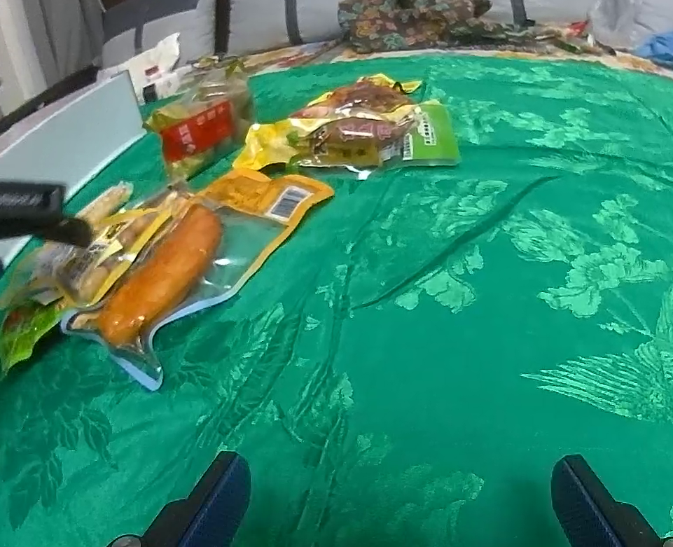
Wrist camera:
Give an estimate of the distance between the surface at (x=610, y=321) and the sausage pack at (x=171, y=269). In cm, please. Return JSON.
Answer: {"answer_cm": 22.0}
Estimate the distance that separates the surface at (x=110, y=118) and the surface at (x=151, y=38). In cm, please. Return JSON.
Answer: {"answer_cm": 121.2}
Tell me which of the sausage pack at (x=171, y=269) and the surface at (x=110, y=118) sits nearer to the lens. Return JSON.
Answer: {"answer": "sausage pack at (x=171, y=269)"}
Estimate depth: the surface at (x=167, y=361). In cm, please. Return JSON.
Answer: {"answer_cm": 19.7}
